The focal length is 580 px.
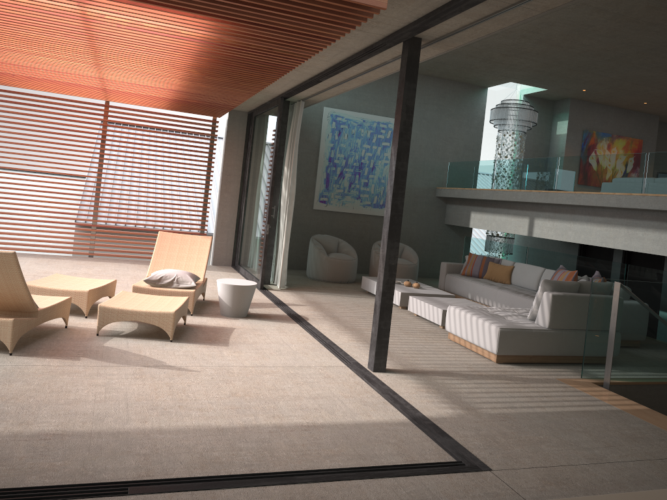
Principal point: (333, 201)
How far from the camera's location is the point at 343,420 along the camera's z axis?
3896 mm

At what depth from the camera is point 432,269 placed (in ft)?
40.9

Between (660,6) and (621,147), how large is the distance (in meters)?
6.82

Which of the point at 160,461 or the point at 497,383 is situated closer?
the point at 160,461

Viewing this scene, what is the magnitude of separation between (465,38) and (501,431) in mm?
3122

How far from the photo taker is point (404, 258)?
10934mm

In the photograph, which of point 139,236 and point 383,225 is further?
point 139,236

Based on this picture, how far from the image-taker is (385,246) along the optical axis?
5.03 metres

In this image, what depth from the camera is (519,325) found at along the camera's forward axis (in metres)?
5.90

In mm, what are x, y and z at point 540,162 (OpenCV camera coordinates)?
(3481, -659, 9660)

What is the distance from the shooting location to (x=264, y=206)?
29.6ft

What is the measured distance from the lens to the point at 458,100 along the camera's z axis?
41.1 feet

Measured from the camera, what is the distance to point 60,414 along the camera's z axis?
11.5 ft

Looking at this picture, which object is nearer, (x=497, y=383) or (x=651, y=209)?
(x=497, y=383)

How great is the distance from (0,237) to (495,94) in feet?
33.8

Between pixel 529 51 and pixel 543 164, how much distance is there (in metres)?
1.92

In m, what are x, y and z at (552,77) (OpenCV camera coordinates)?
(4.29, -2.43, 11.27)

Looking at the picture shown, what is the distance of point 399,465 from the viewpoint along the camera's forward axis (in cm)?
326

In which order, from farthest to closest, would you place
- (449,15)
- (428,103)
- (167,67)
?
(428,103) → (167,67) → (449,15)

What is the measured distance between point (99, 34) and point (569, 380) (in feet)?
18.0

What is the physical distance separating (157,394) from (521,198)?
7.34m

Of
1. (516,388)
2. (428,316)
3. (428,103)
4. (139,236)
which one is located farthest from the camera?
(139,236)

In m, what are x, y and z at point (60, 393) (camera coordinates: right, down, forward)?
(-1.81, 1.28, 3.83)
